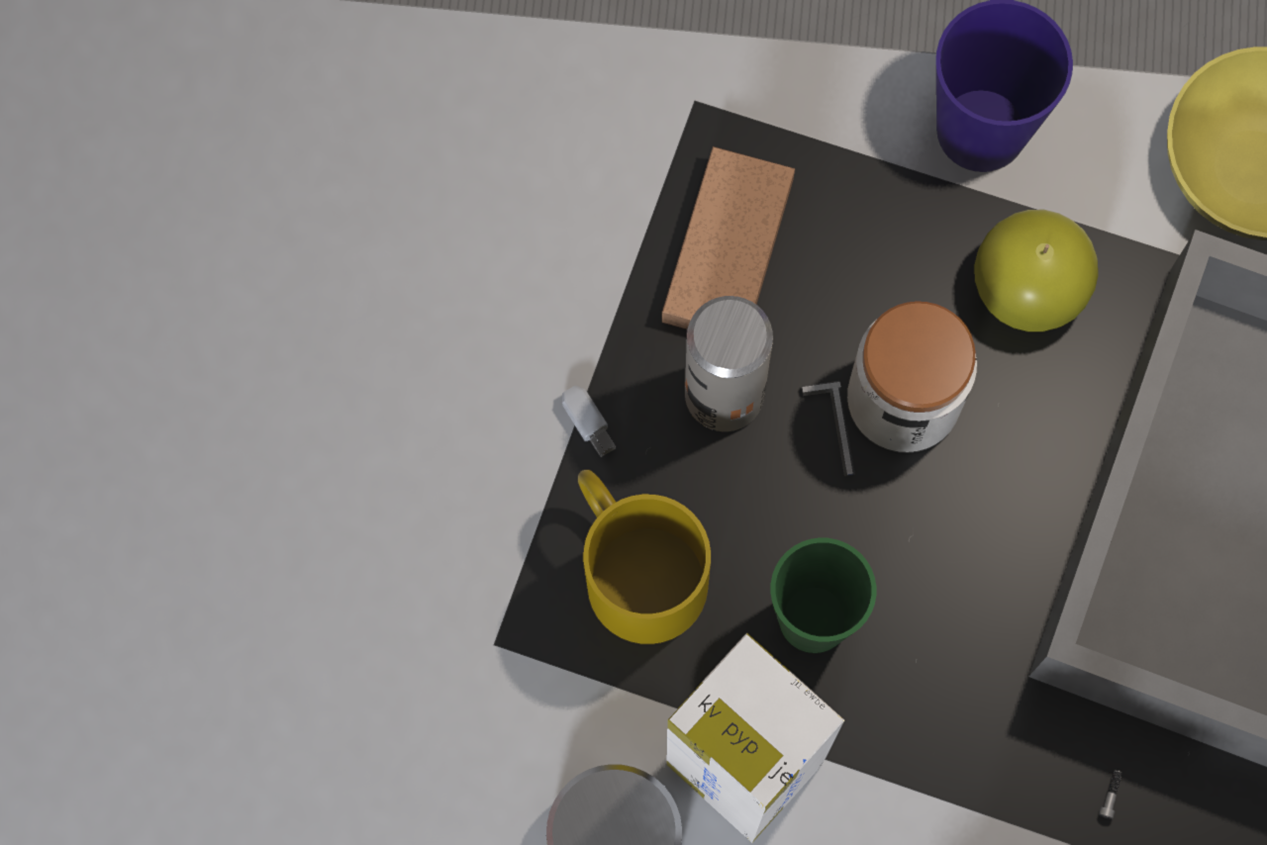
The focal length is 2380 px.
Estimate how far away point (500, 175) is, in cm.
163.6
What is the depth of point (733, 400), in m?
1.508
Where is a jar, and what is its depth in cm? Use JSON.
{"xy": [912, 376], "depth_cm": 148.5}
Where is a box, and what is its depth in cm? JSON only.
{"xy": [749, 737], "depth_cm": 133.2}
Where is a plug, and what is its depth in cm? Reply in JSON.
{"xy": [587, 419], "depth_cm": 157.4}
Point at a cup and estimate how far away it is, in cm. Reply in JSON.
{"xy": [998, 81], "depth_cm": 163.0}
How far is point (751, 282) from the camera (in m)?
1.588
